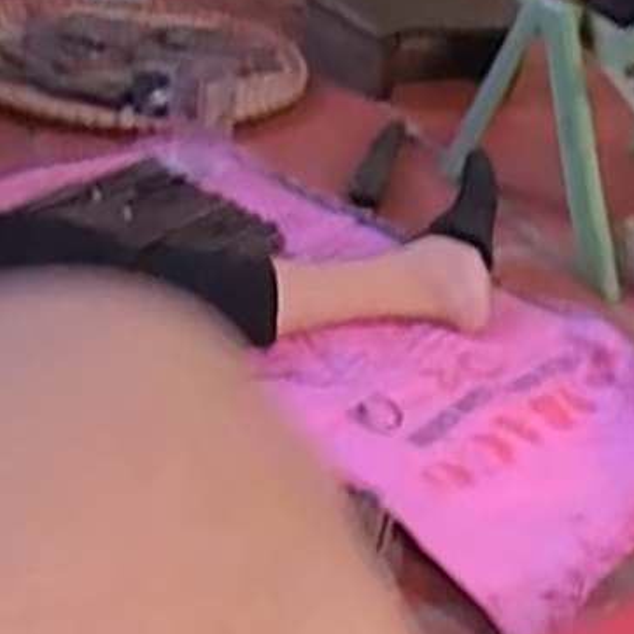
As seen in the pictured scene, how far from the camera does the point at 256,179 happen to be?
138.9 cm

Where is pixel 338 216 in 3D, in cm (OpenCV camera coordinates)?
(2.4, -11.0, 136.9)

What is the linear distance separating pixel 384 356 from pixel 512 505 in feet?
0.670

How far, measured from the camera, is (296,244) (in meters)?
1.365

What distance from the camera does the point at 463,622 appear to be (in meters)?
0.913

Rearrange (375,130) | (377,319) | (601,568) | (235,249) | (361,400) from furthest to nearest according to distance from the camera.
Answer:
(375,130), (235,249), (377,319), (361,400), (601,568)

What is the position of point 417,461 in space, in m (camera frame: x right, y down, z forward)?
(0.083, 0.120, 1.028)

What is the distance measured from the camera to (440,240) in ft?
3.940

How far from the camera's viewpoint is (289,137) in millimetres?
1556

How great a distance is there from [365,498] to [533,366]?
311mm

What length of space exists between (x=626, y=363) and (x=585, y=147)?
11.39 inches

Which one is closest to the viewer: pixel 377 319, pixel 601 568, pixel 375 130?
pixel 601 568

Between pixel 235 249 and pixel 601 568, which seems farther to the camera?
pixel 235 249

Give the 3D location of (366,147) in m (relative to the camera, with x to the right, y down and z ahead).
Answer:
(0.063, -0.211, 1.564)

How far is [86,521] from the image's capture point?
0.162 meters

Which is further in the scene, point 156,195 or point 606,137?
point 606,137

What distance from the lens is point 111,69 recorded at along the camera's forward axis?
1.689 m

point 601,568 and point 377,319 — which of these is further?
point 377,319

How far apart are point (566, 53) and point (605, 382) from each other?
0.399 metres

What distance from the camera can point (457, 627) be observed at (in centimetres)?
91.0

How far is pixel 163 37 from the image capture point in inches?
69.74

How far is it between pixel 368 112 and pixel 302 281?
50.9cm

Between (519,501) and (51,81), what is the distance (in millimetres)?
905
